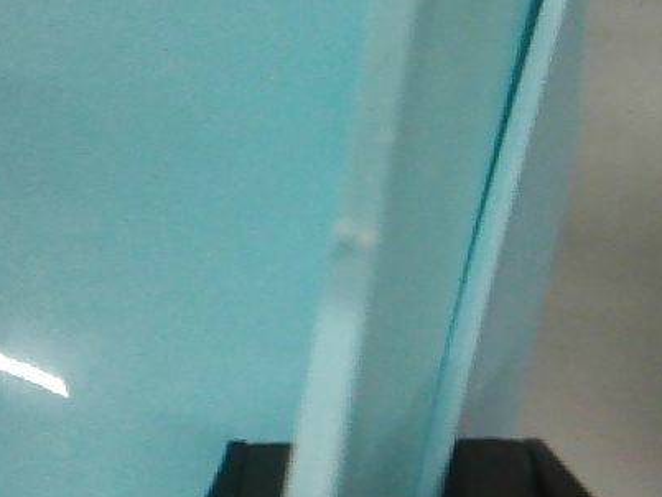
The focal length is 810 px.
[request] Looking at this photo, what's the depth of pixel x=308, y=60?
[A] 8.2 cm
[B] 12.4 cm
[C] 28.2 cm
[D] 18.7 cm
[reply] [D] 18.7 cm
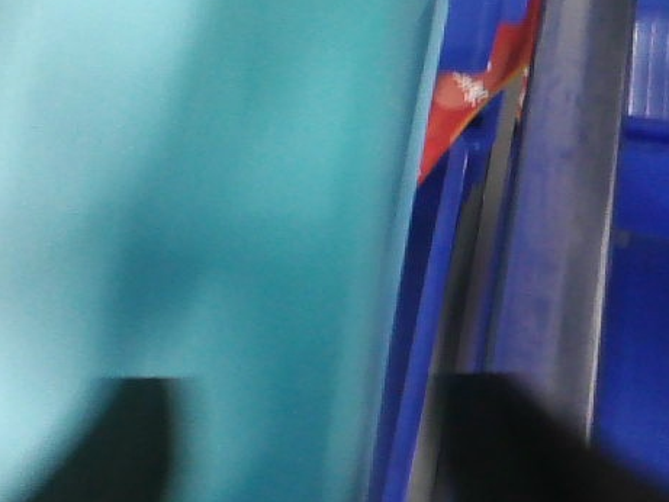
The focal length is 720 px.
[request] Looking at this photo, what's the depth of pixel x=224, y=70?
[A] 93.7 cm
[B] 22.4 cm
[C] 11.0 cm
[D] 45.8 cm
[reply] [B] 22.4 cm
